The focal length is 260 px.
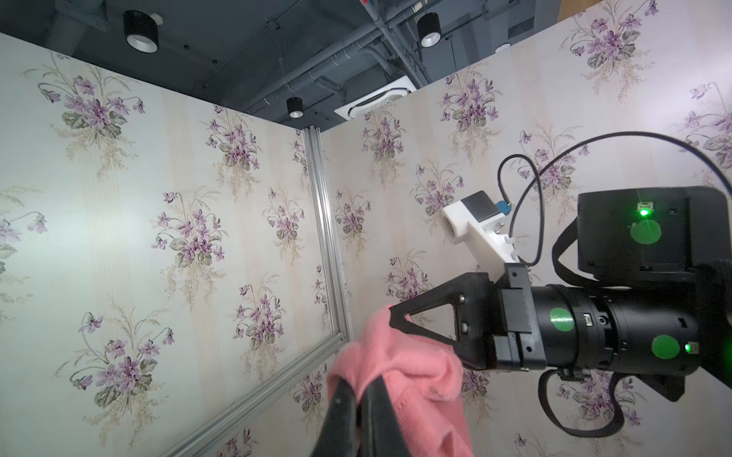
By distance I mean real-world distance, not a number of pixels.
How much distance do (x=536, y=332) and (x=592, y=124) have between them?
1.598 feet

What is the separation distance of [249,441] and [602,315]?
586mm

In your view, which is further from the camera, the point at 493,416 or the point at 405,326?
the point at 493,416

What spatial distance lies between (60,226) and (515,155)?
2.439ft

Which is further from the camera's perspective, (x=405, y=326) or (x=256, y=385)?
(x=256, y=385)

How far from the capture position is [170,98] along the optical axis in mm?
473

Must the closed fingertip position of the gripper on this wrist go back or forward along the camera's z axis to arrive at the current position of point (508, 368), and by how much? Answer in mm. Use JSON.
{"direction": "forward", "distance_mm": 72}

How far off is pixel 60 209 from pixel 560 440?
902 millimetres

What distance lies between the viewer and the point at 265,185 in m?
0.608

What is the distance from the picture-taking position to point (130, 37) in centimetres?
157.2

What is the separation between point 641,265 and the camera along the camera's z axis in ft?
0.559

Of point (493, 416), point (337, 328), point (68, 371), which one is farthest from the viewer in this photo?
point (337, 328)

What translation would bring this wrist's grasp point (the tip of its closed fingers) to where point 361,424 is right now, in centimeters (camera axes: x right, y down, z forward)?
(0.1, -0.1, -2.5)

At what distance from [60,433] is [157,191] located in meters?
0.314

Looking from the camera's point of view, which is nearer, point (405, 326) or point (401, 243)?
point (405, 326)

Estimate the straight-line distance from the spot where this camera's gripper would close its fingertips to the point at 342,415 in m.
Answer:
0.028

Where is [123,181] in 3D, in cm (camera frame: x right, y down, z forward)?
(-36.9, -6.4, 39.9)

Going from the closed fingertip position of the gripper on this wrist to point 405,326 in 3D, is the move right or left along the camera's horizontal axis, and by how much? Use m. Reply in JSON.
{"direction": "right", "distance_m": 0.038}

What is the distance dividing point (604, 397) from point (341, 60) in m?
2.597

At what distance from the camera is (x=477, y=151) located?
557 mm

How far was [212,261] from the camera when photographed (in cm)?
48.7

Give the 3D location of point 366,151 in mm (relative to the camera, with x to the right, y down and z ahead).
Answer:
(15, -182, 680)

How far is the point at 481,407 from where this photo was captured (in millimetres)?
565

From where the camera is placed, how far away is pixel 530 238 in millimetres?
514

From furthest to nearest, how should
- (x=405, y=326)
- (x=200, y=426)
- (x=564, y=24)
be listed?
1. (x=564, y=24)
2. (x=200, y=426)
3. (x=405, y=326)

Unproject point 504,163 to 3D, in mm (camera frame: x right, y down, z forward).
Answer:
(293, -119, 524)

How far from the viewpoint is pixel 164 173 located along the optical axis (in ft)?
1.463
